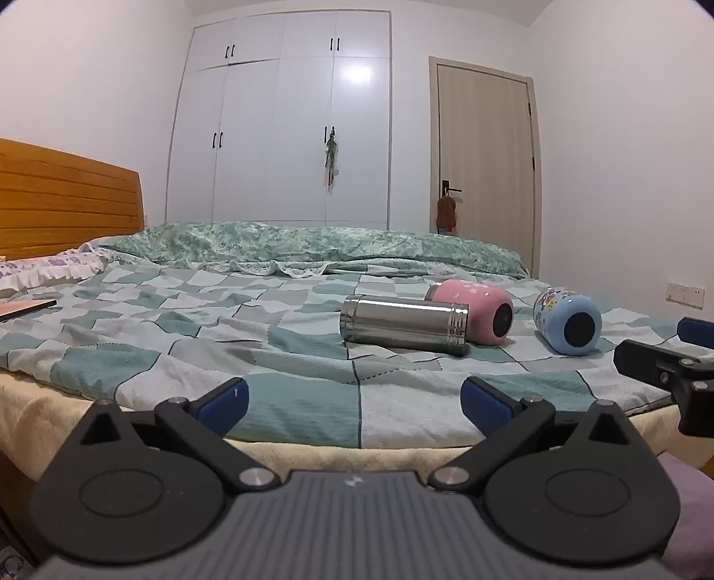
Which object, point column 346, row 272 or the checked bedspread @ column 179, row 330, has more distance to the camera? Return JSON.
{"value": "point column 346, row 272"}

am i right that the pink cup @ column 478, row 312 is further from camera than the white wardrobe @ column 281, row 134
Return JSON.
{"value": false}

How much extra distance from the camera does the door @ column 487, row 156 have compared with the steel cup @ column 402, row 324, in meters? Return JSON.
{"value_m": 1.824}

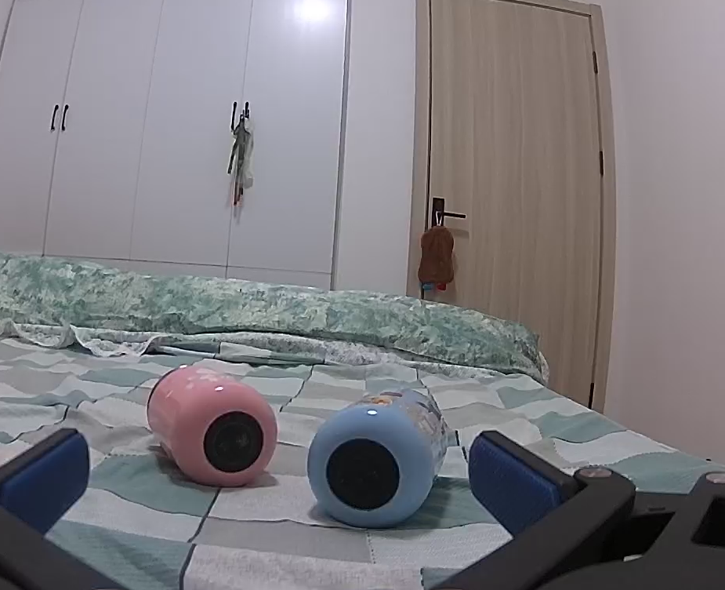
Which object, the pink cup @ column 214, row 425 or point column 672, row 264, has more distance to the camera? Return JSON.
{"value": "point column 672, row 264"}

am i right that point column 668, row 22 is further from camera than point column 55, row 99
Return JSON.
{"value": false}

